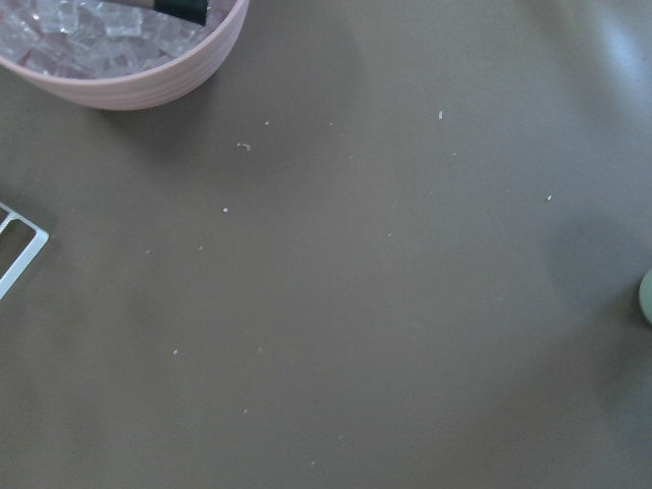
* **estimated depth of pixel (569,237):** 39 centimeters.
* **line length pixel (11,346) to pixel (120,212):** 12 centimeters.
* **camera range to pixel (490,191):** 39 centimeters.
* **viewer distance to pixel (387,381):** 35 centimeters.
* **measured depth of pixel (120,212):** 36 centimeters.
* **pixel (11,346) depth from viewpoint:** 34 centimeters.
* **depth at pixel (8,186):** 36 centimeters.
